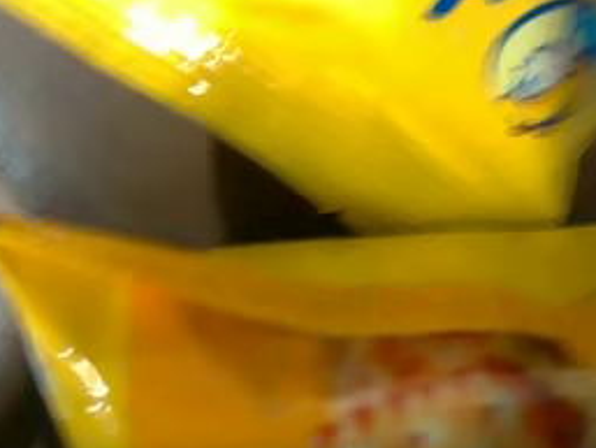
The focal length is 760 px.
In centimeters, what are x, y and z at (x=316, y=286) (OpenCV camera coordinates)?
(0.2, 0.5, 6.5)

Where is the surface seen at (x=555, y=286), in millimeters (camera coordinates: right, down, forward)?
(22, 6, 66)

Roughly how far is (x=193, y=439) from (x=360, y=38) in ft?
0.13

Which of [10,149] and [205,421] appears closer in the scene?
[205,421]

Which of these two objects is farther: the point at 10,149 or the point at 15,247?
the point at 10,149

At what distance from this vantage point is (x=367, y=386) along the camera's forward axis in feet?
0.20

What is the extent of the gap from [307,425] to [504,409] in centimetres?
1.6

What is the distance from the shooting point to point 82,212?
8.9cm

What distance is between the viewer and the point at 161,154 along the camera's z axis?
0.09m

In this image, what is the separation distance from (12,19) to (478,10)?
1.98 inches

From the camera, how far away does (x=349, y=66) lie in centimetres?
7.3

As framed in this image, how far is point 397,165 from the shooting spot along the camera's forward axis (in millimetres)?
79

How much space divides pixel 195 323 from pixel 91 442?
0.50 inches

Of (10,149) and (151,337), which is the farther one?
(10,149)

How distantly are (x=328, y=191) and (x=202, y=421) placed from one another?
0.103ft

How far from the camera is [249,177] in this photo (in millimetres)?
91

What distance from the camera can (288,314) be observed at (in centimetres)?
6.2

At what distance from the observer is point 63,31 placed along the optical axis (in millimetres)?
76

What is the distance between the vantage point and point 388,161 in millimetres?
79

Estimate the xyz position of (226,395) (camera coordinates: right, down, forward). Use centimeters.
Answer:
(-0.6, 1.4, 5.9)
